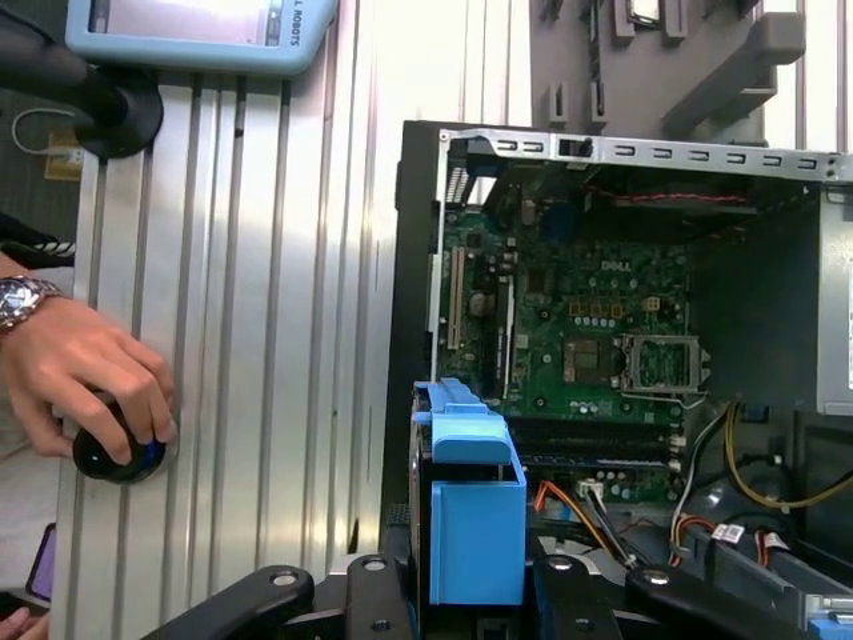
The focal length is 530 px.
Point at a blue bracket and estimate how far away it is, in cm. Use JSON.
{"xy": [477, 516], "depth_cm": 11.2}
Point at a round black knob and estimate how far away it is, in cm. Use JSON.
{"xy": [93, 460], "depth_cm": 40.5}
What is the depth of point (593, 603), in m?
0.094
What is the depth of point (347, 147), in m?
0.479
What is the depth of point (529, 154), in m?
0.302
